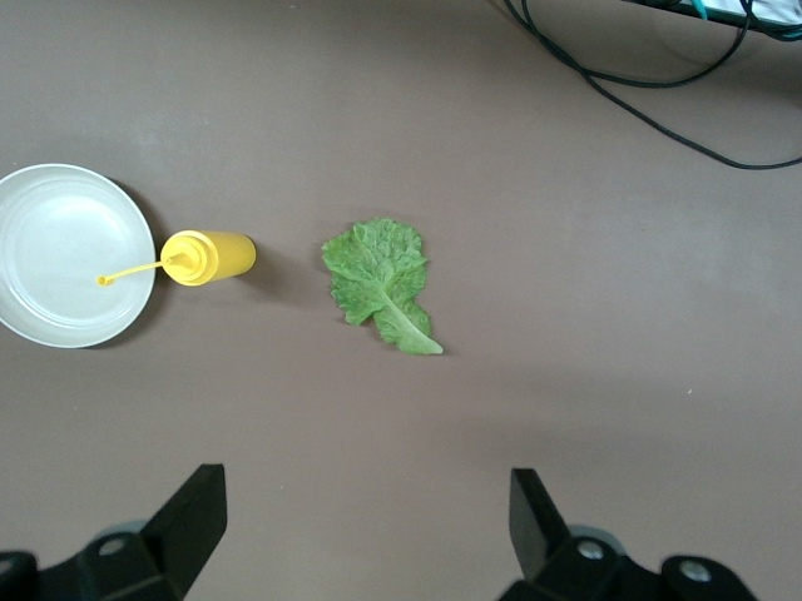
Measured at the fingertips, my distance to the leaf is 39 centimeters.
